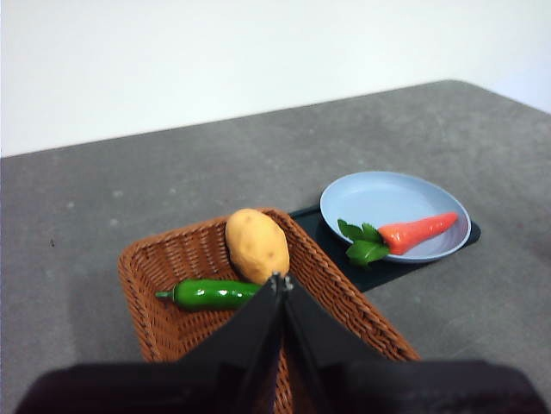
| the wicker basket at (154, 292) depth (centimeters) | 40.1 |
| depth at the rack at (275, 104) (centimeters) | Not in frame |
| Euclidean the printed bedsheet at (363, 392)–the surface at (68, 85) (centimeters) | Printed bedsheet not found |
